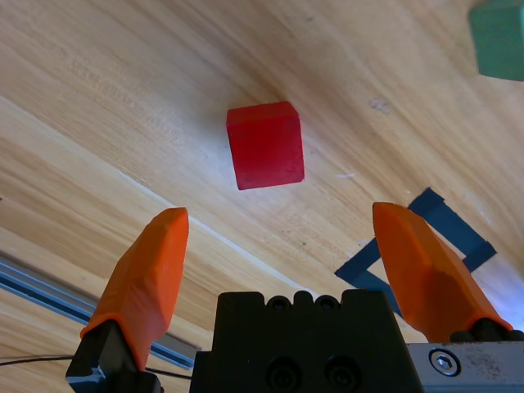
**Question:** If the robot exchanged the positions of the green block at <497, 20> and the red cube at <264, 135>, would the red cube at <264, 135> appear on the left or right of the green block at <497, 20>?
**Answer:** right

**Question:** Was the camera aimed too far right to have the green block at <497, 20> centred?
**Answer:** no

**Question:** Ranked by vertical place in the image, with rank 1 nearest the top edge, which of the red cube at <264, 135> or the green block at <497, 20> has the lower-numbered rank?
**Answer:** the green block

